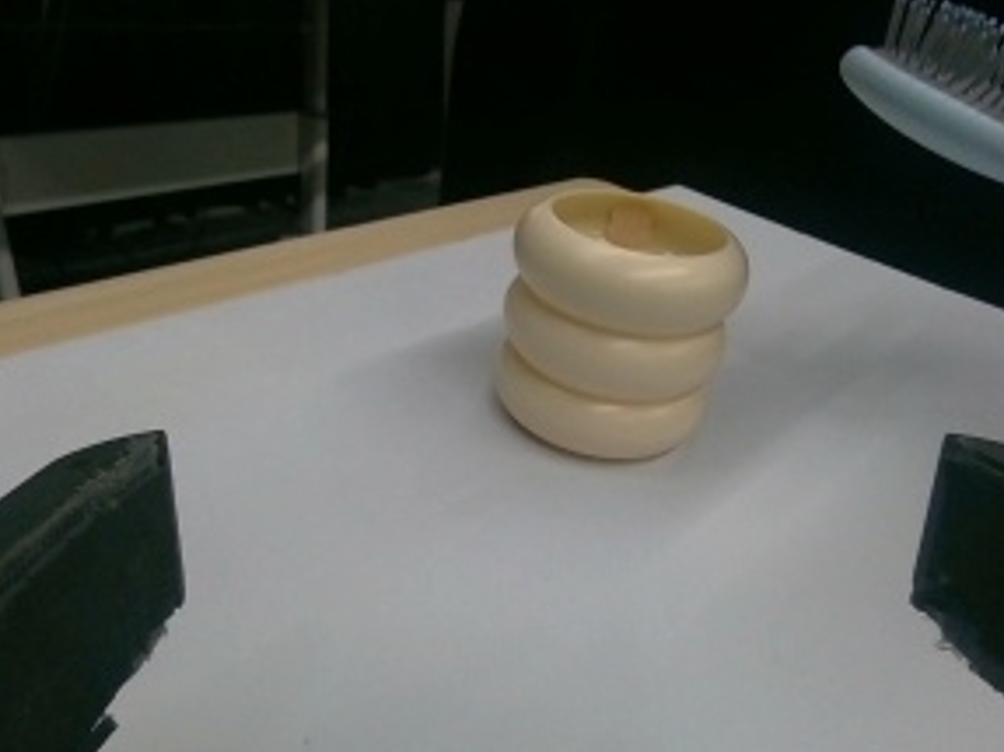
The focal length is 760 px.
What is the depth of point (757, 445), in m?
0.381
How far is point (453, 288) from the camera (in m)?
0.479
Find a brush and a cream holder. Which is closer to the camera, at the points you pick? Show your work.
Brush: at (977, 89), depth ~ 27.0 cm
Cream holder: at (624, 292), depth ~ 30.0 cm
Depths: 27.0 < 30.0
Answer: brush
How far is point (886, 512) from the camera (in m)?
0.350
